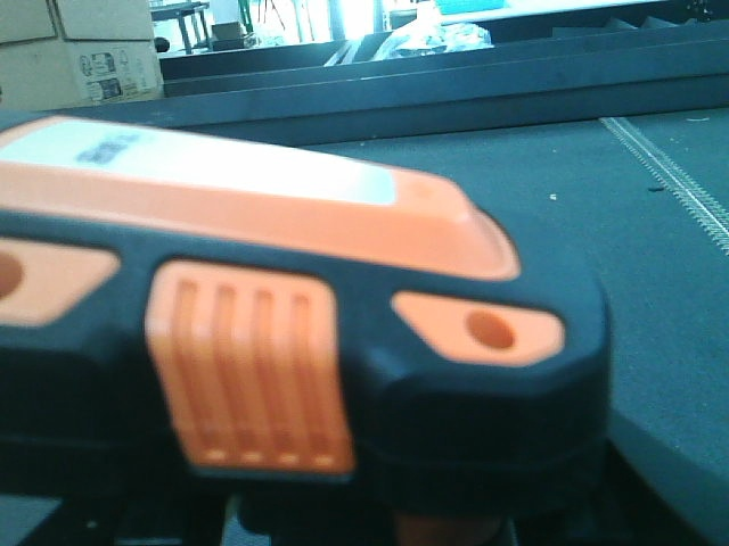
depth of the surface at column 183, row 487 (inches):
3
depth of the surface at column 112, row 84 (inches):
34
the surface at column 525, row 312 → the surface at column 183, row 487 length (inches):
2
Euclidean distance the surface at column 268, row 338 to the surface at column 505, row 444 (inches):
1
